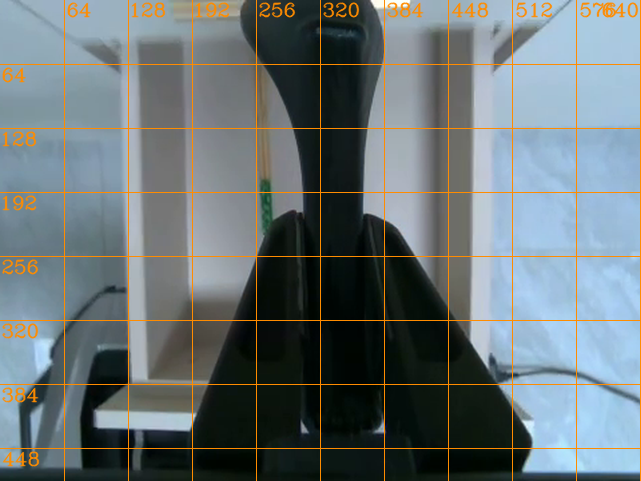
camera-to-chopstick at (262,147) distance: 0.57 m
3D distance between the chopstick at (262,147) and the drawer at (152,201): 0.18 m
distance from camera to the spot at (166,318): 0.49 m
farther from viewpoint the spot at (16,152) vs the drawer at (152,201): the spot at (16,152)
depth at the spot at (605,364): 0.95 m
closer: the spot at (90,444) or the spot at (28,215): the spot at (90,444)
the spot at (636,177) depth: 0.92 m
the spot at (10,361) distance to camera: 1.03 m
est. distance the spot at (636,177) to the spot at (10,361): 1.48 m
